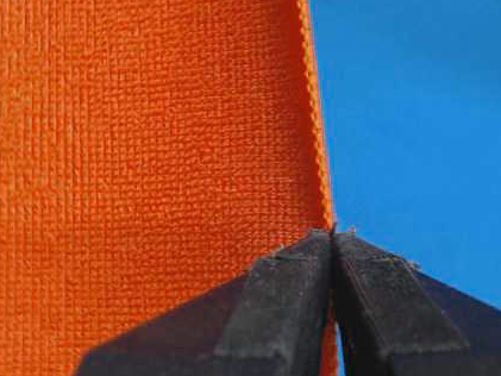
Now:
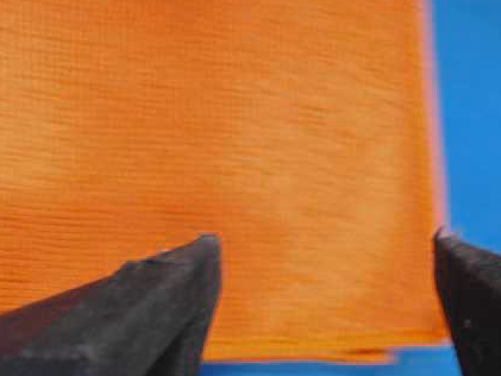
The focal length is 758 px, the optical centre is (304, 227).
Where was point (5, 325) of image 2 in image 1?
on the gripper
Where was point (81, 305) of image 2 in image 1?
on the gripper
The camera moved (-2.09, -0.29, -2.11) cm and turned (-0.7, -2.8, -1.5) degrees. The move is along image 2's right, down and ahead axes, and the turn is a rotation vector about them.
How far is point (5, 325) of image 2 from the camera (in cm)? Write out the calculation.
Same point in image 1: it moves with the camera, so can't triangulate
Depth by eye ≈ 9.5 cm
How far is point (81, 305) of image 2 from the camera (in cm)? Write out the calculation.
Same point in image 1: it moves with the camera, so can't triangulate
Depth by eye ≈ 10.3 cm
